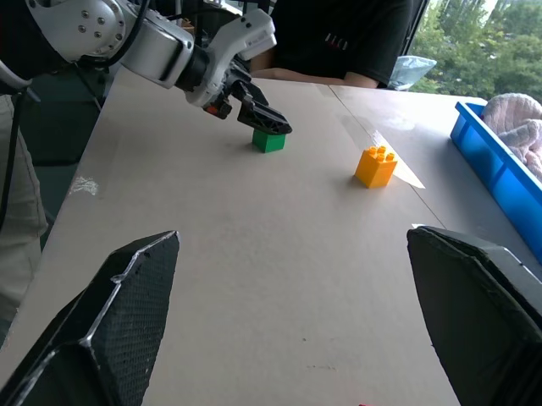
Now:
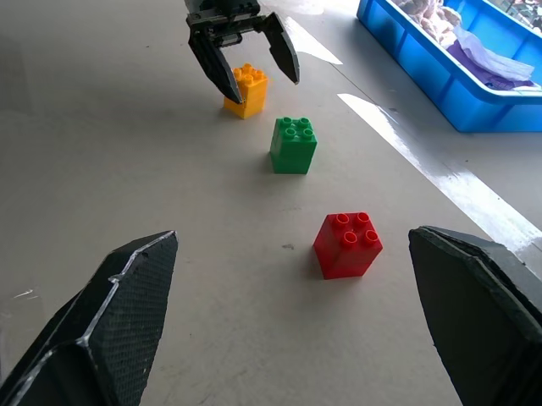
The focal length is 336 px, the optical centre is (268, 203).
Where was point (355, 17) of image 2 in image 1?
[448, 137]
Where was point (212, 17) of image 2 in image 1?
moved
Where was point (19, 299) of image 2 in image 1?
out of view
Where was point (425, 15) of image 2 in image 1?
[532, 148]
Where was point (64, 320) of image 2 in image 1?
on the gripper
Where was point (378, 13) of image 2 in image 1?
[475, 140]
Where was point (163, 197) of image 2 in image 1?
[187, 315]
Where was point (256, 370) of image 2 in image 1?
out of view
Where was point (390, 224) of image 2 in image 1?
out of view
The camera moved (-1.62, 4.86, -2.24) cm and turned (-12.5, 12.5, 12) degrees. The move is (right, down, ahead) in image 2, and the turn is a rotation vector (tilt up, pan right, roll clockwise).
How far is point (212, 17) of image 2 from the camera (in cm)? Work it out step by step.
In image 1: it moved, so can't triangulate
Depth by eye ≈ 29.7 cm
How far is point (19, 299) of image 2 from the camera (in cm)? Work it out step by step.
In image 1: out of view, so can't triangulate
Depth by eye ≈ 19.0 cm
